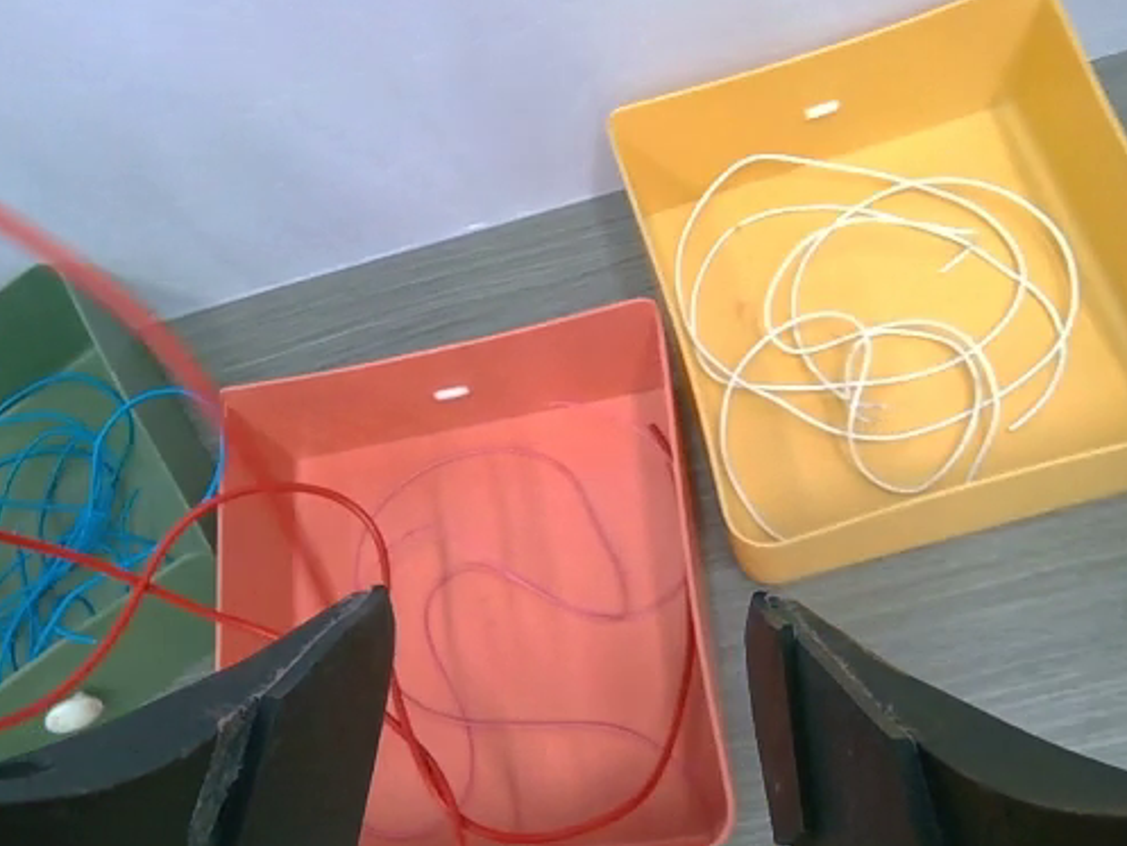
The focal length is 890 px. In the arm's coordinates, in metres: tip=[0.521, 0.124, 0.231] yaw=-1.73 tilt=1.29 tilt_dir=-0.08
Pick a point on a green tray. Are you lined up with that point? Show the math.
Green tray: pixel (35, 330)
Spot straight below the gripper: (704, 774)
Error right in the image ≈ -0.319 m
Error up in the image ≈ 0.213 m
Image right, in the arm's axes = (cos(yaw), sin(yaw)) = (cos(-1.73), sin(-1.73)) = (-0.159, -0.987)
Image up, in the arm's axes = (-sin(yaw), cos(yaw)) = (0.987, -0.159)
Move = error right × image right + error up × image up = -0.319 × (-0.159, -0.987) + 0.213 × (0.987, -0.159) = (0.261, 0.281) m
New position = tip + move = (0.521, 0.124) + (0.261, 0.281) = (0.782, 0.405) m
Distance to move = √(0.261² + 0.281²) = 0.384 m
Lined up (within 0.02 m)? 0.384 ≥ 0.02, so no
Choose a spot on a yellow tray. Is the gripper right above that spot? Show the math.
Yellow tray: pixel (978, 87)
Spot straight below the gripper: (704, 774)
Error right in the image ≈ 0.136 m
Error up in the image ≈ 0.287 m
Image right, in the arm's axes = (cos(yaw), sin(yaw)) = (cos(-1.73), sin(-1.73)) = (-0.159, -0.987)
Image up, in the arm's axes = (-sin(yaw), cos(yaw)) = (0.987, -0.159)
Move = error right × image right + error up × image up = 0.136 × (-0.159, -0.987) + 0.287 × (0.987, -0.159) = (0.262, -0.180) m
New position = tip + move = (0.521, 0.124) + (0.262, -0.180) = (0.783, -0.056) m
Distance to move = √(0.262² + (-0.180)²) = 0.318 m
Lined up (within 0.02 m)? 0.318 ≥ 0.02, so no
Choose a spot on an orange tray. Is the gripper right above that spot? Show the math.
Orange tray: pixel (515, 466)
Spot straight below the gripper: (704, 774)
Error right in the image ≈ -0.077 m
Error up in the image ≈ 0.133 m
Image right, in the arm's axes = (cos(yaw), sin(yaw)) = (cos(-1.73), sin(-1.73)) = (-0.159, -0.987)
Image up, in the arm's axes = (-sin(yaw), cos(yaw)) = (0.987, -0.159)
Move = error right × image right + error up × image up = -0.077 × (-0.159, -0.987) + 0.133 × (0.987, -0.159) = (0.144, 0.055) m
New position = tip + move = (0.521, 0.124) + (0.144, 0.055) = (0.665, 0.179) m
Distance to move = √(0.144² + 0.055²) = 0.154 m
Lined up (within 0.02 m)? 0.154 ≥ 0.02, so no
